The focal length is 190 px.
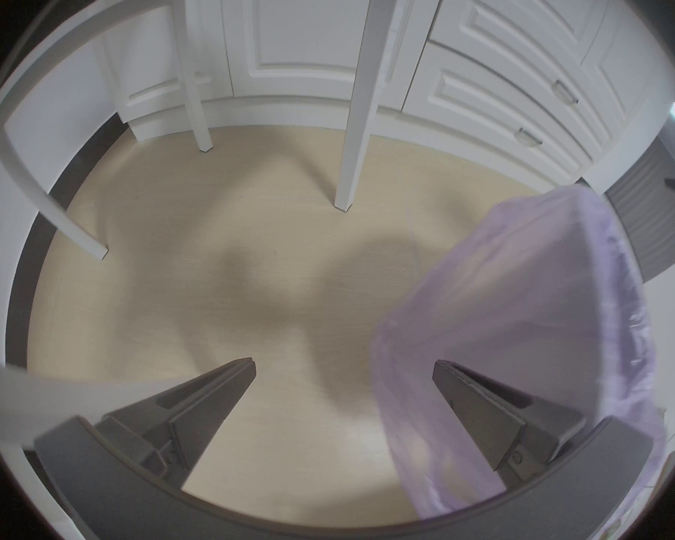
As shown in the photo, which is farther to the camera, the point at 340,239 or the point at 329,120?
the point at 329,120

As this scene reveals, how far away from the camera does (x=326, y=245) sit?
0.298 meters

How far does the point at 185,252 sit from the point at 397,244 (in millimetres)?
349

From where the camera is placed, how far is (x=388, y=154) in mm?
420

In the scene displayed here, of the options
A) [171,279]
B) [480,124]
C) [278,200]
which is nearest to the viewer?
[171,279]

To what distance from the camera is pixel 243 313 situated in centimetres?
24.2

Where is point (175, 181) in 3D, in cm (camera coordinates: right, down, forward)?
(-34.8, -18.7, 31.9)

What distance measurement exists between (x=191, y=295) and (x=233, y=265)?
0.077 m

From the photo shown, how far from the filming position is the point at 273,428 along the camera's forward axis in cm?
19.1

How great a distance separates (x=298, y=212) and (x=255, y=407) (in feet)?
0.960

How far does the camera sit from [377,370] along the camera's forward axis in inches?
9.24

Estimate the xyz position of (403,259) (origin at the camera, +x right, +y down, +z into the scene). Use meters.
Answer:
(0.107, -0.017, 0.306)

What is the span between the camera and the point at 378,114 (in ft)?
1.293

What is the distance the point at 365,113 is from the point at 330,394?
0.330 meters

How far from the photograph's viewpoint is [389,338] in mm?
254

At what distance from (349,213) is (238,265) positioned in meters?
0.200

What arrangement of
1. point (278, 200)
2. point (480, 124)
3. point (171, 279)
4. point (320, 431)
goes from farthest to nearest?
point (480, 124), point (278, 200), point (171, 279), point (320, 431)

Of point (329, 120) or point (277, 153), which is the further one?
point (329, 120)

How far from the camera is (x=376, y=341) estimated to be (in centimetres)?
25.0

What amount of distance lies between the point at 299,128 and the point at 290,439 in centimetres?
61.9

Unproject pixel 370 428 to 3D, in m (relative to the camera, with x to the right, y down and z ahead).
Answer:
(0.041, 0.203, 0.203)

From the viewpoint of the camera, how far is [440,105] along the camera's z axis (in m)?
0.339

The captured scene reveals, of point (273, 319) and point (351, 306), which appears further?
point (351, 306)
